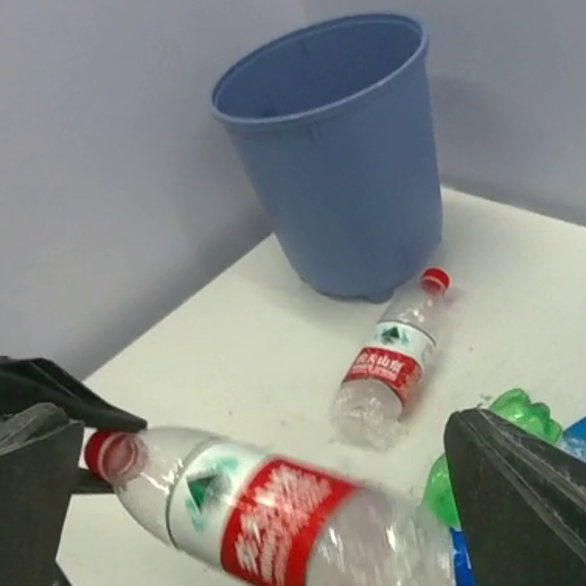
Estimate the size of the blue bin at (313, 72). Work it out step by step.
True span: about 32.3 cm
Edge pixels: (315, 25), (339, 296)
Apparent span = sqrt((339 - 315)^2 + (296 - 25)^2) = 272 px
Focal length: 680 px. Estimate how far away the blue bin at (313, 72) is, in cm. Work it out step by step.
Depth = focal length * true span / apparent span = 680 * 32.3 / 272 = 80.7 cm
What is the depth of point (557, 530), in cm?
9.4
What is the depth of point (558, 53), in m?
0.70
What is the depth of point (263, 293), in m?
0.92
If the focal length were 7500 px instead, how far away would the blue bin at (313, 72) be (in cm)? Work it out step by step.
Depth = focal length * true span / apparent span = 7500 * 32.3 / 272 = 890.6 cm
